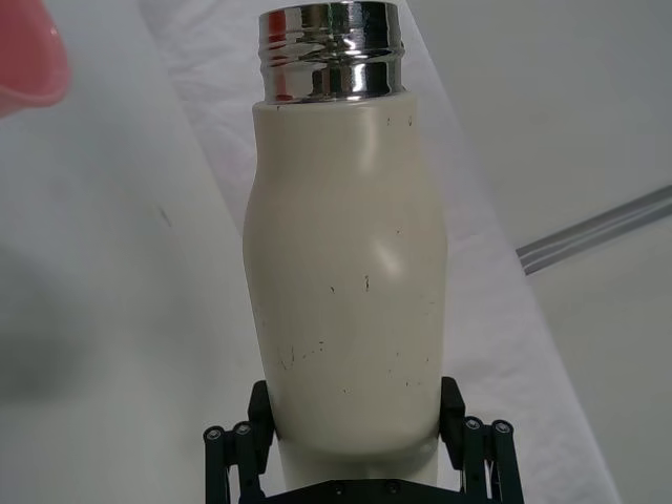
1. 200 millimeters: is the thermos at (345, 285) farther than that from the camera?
no
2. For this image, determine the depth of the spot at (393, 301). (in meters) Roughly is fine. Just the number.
0.12
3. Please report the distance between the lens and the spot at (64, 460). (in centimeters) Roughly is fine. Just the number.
17
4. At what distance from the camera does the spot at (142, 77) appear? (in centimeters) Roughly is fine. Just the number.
42
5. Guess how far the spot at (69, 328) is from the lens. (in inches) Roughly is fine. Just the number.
8
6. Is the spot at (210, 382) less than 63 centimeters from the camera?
yes
